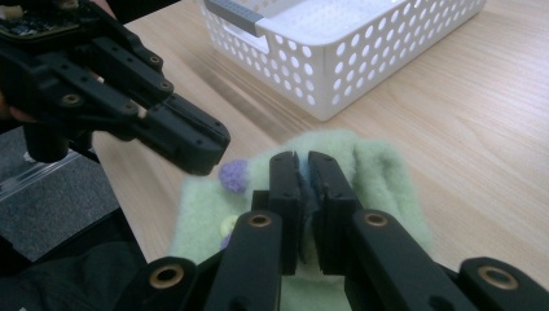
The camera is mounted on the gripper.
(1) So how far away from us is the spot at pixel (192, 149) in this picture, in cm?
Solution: 14 cm
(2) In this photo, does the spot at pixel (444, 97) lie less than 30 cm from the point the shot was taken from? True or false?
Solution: true
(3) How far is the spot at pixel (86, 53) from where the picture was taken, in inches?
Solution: 6 in
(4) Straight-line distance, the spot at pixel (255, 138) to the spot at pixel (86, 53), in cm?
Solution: 14 cm
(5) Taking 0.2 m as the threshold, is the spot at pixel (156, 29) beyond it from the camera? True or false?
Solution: true
